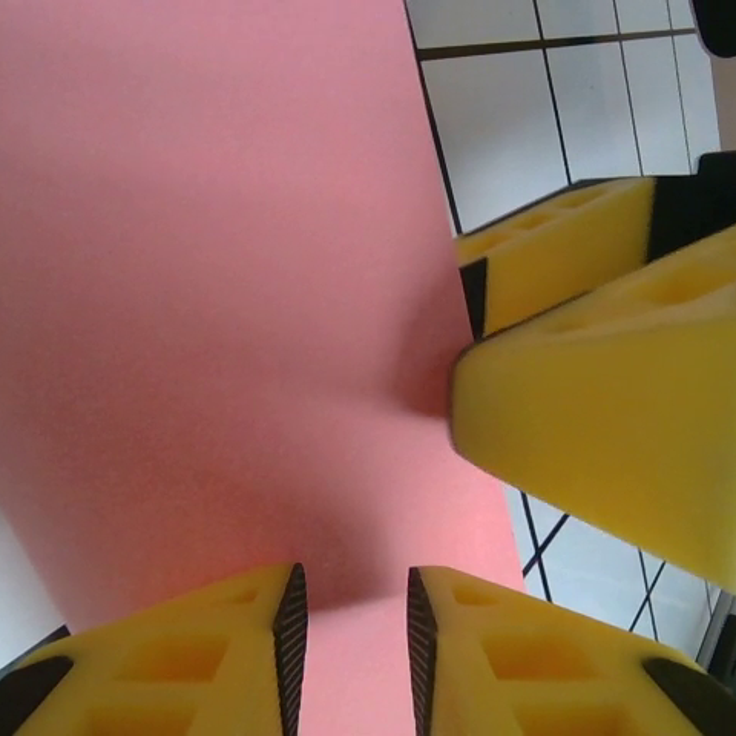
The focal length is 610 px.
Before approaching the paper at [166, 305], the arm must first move 2.8 cm to the left and 4.2 cm up.
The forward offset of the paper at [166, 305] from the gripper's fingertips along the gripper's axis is 1.4 cm.
